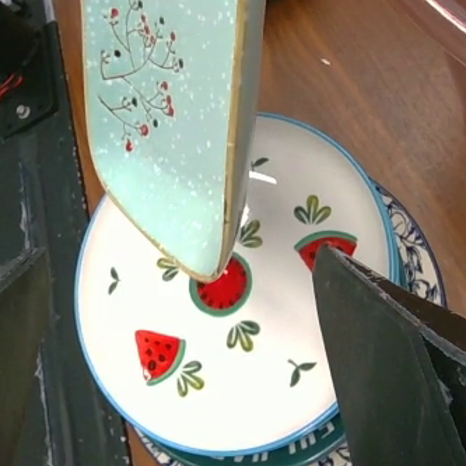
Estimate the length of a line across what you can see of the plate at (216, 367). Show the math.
Physical size ~ 19.9 cm
Edge pixels: (94, 376), (387, 219)
Apparent size = sqrt((387 - 94)**2 + (376 - 219)**2) = 332 px
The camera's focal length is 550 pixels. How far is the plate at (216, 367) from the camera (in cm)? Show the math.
Distance = focal length * physical size / apparent size = 550 * 19.9 / 332 = 33.0 cm
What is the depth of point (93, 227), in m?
0.38
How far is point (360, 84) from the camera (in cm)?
39.3
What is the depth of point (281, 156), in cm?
34.3
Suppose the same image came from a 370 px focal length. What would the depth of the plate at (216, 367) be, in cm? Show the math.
Distance = focal length * physical size / apparent size = 370 * 19.9 / 332 = 22.2 cm
